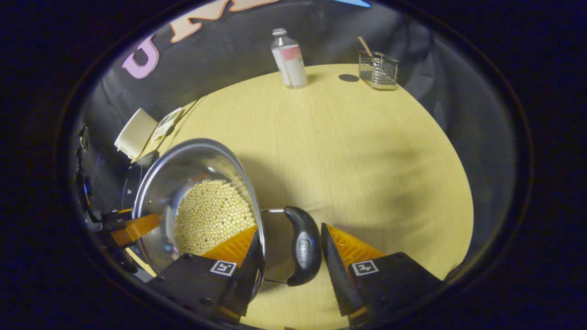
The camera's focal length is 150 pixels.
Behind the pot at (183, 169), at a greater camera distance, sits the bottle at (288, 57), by 1.2 in.
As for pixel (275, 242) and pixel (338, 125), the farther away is pixel (338, 125).
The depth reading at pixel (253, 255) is 3.5 in.
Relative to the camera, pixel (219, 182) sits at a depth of 8.7 in.
